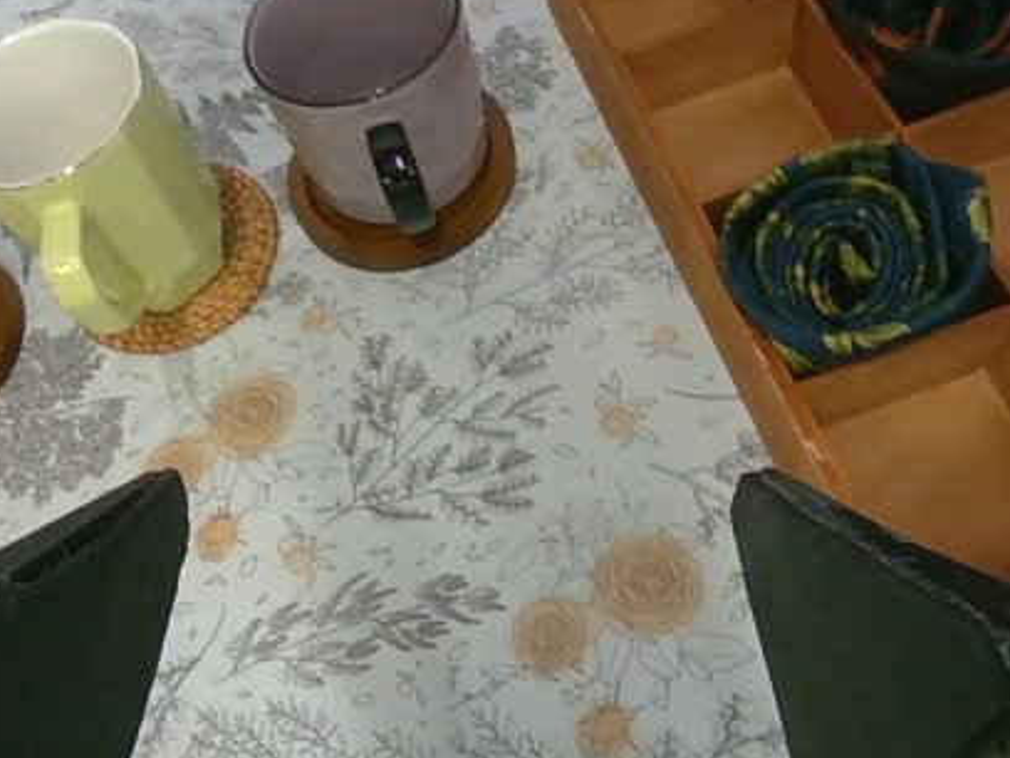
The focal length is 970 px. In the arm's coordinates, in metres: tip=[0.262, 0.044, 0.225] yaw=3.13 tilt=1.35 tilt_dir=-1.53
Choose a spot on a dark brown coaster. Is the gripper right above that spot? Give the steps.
Dark brown coaster: pixel (365, 246)
Spot straight below the gripper: (584, 704)
Offset right in the picture ≈ -0.087 m
Offset up in the picture ≈ 0.196 m
Picture right, in the arm's axes = (cos(yaw), sin(yaw)) = (cos(3.13), sin(3.13)) = (-1.000, 0.012)
Picture up, in the arm's axes = (-sin(yaw), cos(yaw)) = (-0.012, -1.000)
Move = offset right × picture right + offset up × picture up = -0.087 × (-1.000, 0.012) + 0.196 × (-0.012, -1.000) = (0.085, -0.197) m
Goal = tip + move = (0.262, 0.044) + (0.085, -0.197) = (0.347, -0.153) m
Distance to move = √(0.085² + (-0.197)²) = 0.215 m
Lined up (within 0.02 m)? 0.215 ≥ 0.02, so no
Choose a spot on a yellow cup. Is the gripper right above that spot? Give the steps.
Yellow cup: pixel (63, 130)
Spot straight below the gripper: (584, 704)
Offset right in the picture ≈ -0.194 m
Offset up in the picture ≈ 0.215 m
Picture right, in the arm's axes = (cos(yaw), sin(yaw)) = (cos(3.13), sin(3.13)) = (-1.000, 0.012)
Picture up, in the arm's axes = (-sin(yaw), cos(yaw)) = (-0.012, -1.000)
Move = offset right × picture right + offset up × picture up = -0.194 × (-1.000, 0.012) + 0.215 × (-0.012, -1.000) = (0.191, -0.217) m
Goal = tip + move = (0.262, 0.044) + (0.191, -0.217) = (0.453, -0.173) m
Distance to move = √(0.191² + (-0.217)²) = 0.289 m
Lined up (within 0.02 m)? 0.289 ≥ 0.02, so no
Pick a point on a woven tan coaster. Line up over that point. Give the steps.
Woven tan coaster: pixel (233, 291)
Spot straight below the gripper: (584, 704)
Offset right in the picture ≈ -0.150 m
Offset up in the picture ≈ 0.183 m
Picture right, in the arm's axes = (cos(yaw), sin(yaw)) = (cos(3.13), sin(3.13)) = (-1.000, 0.012)
Picture up, in the arm's axes = (-sin(yaw), cos(yaw)) = (-0.012, -1.000)
Move = offset right × picture right + offset up × picture up = -0.150 × (-1.000, 0.012) + 0.183 × (-0.012, -1.000) = (0.148, -0.185) m
Goal = tip + move = (0.262, 0.044) + (0.148, -0.185) = (0.410, -0.141) m
Distance to move = √(0.148² + (-0.185)²) = 0.237 m
Lined up already (within 0.02 m)? 0.237 ≥ 0.02, so no
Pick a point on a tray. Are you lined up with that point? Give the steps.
Tray: pixel (964, 437)
Spot straight below the gripper: (584, 704)
Offset right in the picture ≈ 0.146 m
Offset up in the picture ≈ 0.091 m
Picture right, in the arm's axes = (cos(yaw), sin(yaw)) = (cos(3.13), sin(3.13)) = (-1.000, 0.012)
Picture up, in the arm's axes = (-sin(yaw), cos(yaw)) = (-0.012, -1.000)
Move = offset right × picture right + offset up × picture up = 0.146 × (-1.000, 0.012) + 0.091 × (-0.012, -1.000) = (-0.147, -0.089) m
Goal = tip + move = (0.262, 0.044) + (-0.147, -0.089) = (0.115, -0.045) m
Distance to move = √((-0.147)² + (-0.089)²) = 0.172 m
Lined up (within 0.02 m)? 0.172 ≥ 0.02, so no
